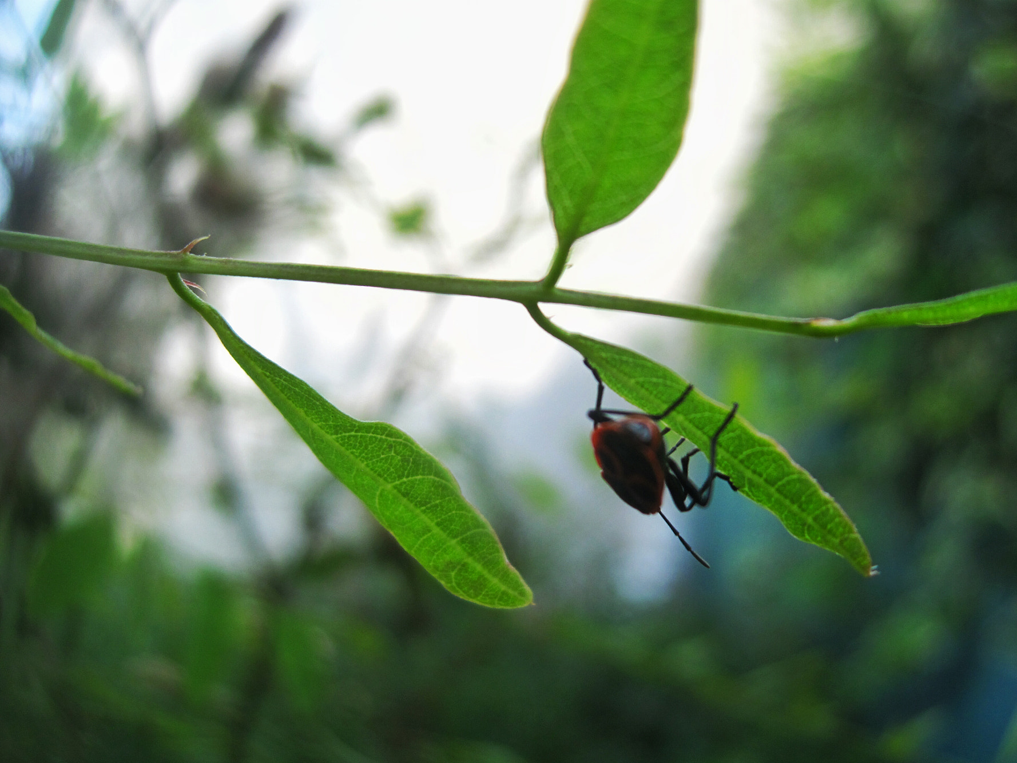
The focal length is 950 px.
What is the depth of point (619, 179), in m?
0.06
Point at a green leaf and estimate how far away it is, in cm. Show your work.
Position in the image: (385, 478)
Endpoints: (167, 278), (523, 604)
Span in pixels = √((523 − 167)² + (604 − 278)²) = 483 px
Physical span ≈ 3.3 cm
Distance = focal length × physical span / span in pixels = 950 × 3.3 / 483 = 6.5 cm
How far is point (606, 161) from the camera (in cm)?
6.1
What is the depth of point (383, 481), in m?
0.07
